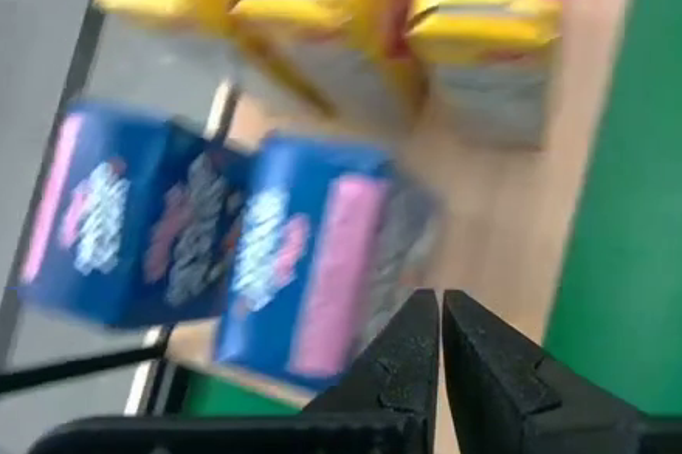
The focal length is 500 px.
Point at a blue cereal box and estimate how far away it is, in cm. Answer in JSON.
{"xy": [146, 185], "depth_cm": 15.9}
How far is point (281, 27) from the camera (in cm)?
16.3
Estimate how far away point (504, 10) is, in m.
0.133
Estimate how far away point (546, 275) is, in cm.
24.4
